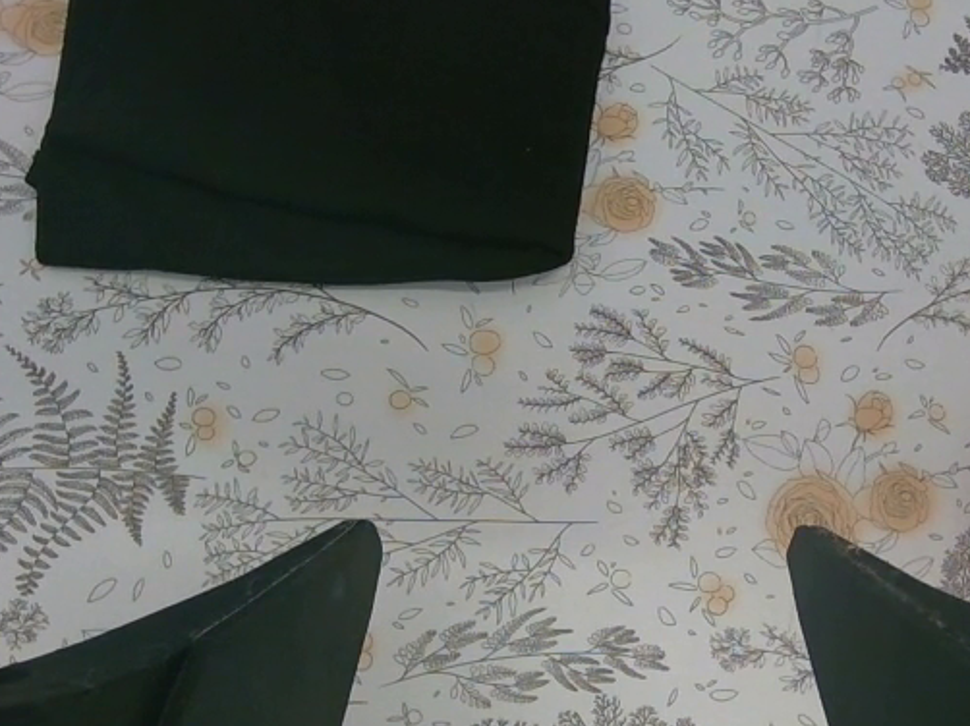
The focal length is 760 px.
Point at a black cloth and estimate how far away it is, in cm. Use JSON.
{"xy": [250, 130], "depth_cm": 30.6}
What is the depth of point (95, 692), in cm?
6.8
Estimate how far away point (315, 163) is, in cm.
30.6
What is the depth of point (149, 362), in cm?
30.6
